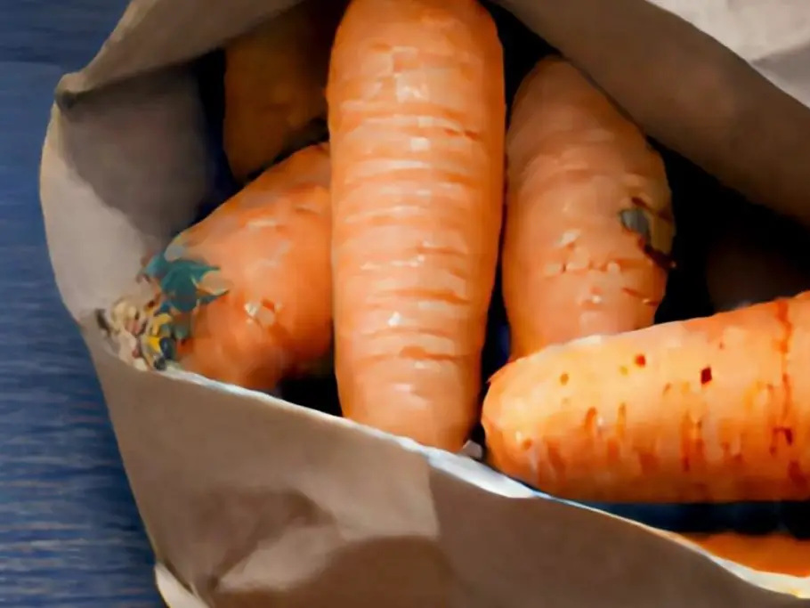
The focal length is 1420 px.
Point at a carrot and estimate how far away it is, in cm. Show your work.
Location: (580, 216)
Endpoints: (567, 63), (586, 334)
Span in the image = √((586 − 567)² + (334 − 63)²) = 272 px
Actual span ≈ 6.3 cm
Depth = focal length × actual span ÷ span in the image = 1420 × 6.3 ÷ 272 = 32.9 cm
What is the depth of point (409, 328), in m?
0.322
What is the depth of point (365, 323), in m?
0.323
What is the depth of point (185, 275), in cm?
32.6
